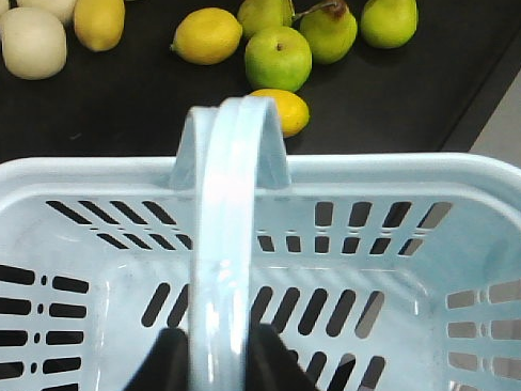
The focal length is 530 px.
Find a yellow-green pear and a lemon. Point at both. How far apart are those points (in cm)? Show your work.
Yellow-green pear: at (389, 22), depth ≈ 64.8 cm
Lemon: at (208, 35), depth ≈ 62.8 cm
Offset in the image plane ≈ 22.1 cm
Depth offset = 64.8 - 62.8 = 2.0 cm
Distance = √(offset in the image plane² + depth offset²) = √(22.1² + 2.0²) = 22.2 cm
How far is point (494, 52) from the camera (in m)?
0.692
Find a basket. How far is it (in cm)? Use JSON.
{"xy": [407, 274], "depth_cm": 32.5}
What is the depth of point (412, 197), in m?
0.216
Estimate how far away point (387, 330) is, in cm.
32.6
